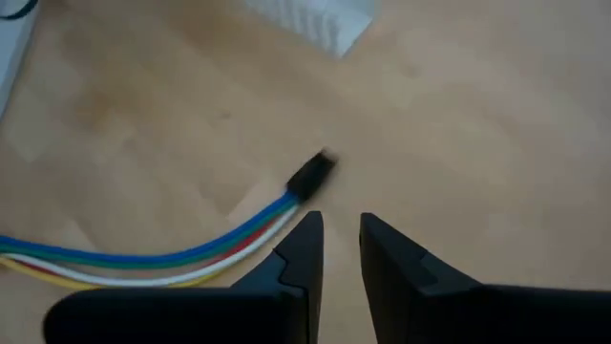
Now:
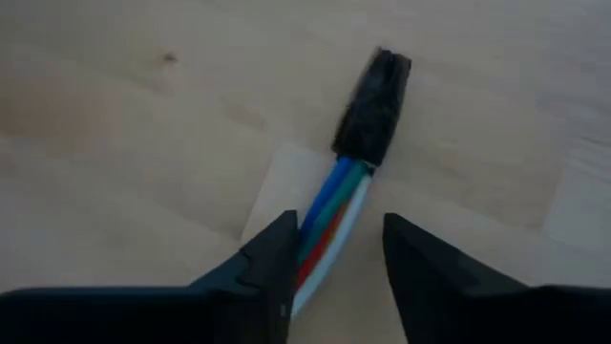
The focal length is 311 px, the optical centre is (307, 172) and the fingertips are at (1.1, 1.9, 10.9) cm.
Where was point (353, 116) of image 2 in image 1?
[301, 174]
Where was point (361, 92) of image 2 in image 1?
[306, 165]
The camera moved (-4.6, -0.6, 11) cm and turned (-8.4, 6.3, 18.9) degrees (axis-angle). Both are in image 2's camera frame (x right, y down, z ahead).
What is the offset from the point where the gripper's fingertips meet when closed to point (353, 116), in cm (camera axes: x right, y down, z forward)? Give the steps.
Match in image 1: (301, 174)
Lens distortion: small
Without the rotation = (301, 174) rotated by (8.4, -6.3, -18.9) degrees = (260, 136)
Parallax in x = 260 − 353 = -93 px
Pixels from centre = 260 − 307 = -47 px
Depth = (focal length × move right − pixels from centre × move ahead) ÷ parallax = (311 × (-4.6) − (-47) × 11) ÷ (-93) = (-1430.6 − (-517)) ÷ (-93) = -913.6 ÷ (-93) = 9.8 cm
Right of the camera = (x − centre x) × depth ÷ focal length = (353 − 307) × 9.8 ÷ 311 = 1.4 cm
Down from the camera = (y − centre y) × depth ÷ focal length = (116 − 172) × 9.8 ÷ 311 = -1.8 cm
From the fingertips = (right, down, depth) − fingertips = (1.4, -1.8, 9.8) − (1.1, 1.9, 10.9) = (0.3, -3.7, -1.1) cm
Between the fingers? no
